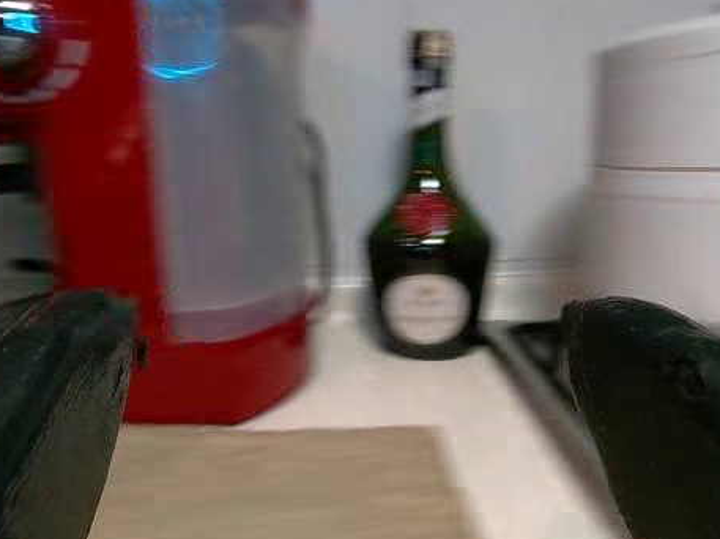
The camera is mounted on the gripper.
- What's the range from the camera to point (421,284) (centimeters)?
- 46.8 cm
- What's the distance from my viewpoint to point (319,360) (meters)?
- 0.484 m
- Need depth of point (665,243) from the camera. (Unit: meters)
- 0.355 m
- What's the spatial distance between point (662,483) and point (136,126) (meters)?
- 0.320 m
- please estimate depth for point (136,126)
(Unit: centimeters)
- 33.8 cm
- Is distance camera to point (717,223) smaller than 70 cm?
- yes
